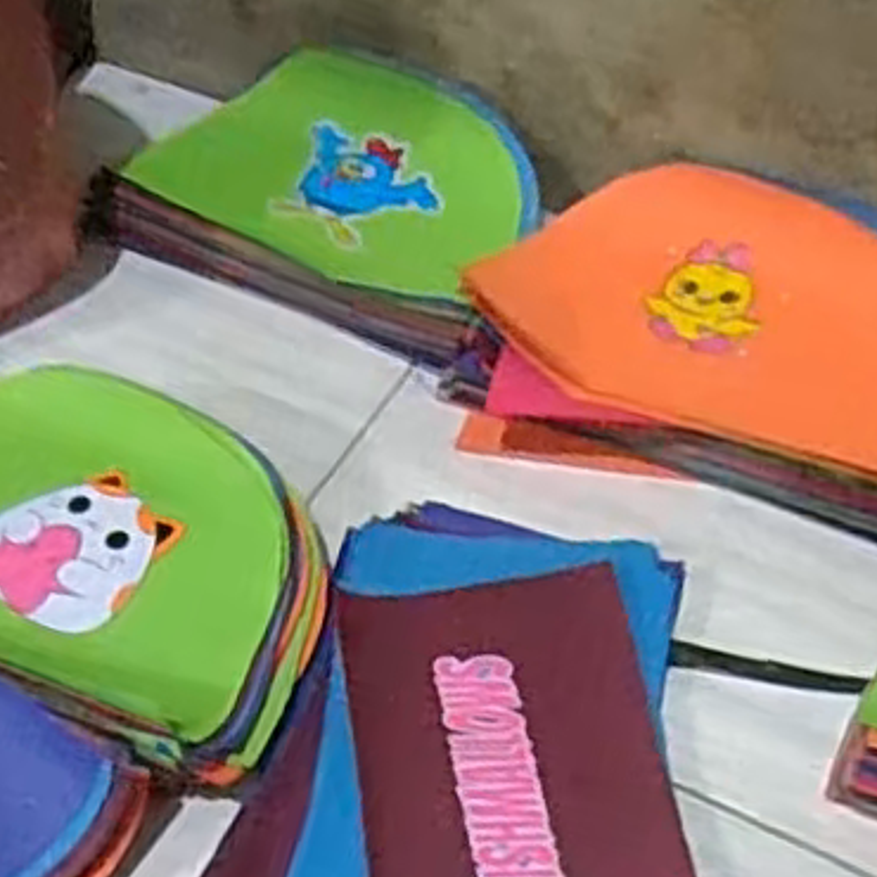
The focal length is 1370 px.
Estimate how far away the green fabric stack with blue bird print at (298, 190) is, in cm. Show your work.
Opposite edges: (112, 176), (475, 319)
True size ~ 27.0 cm
Apparent size = sqrt((475 - 112)**2 + (319 - 176)**2) = 390 px
Depth = focal length * true size / apparent size = 1370 * 27.0 / 390 = 94.8 cm
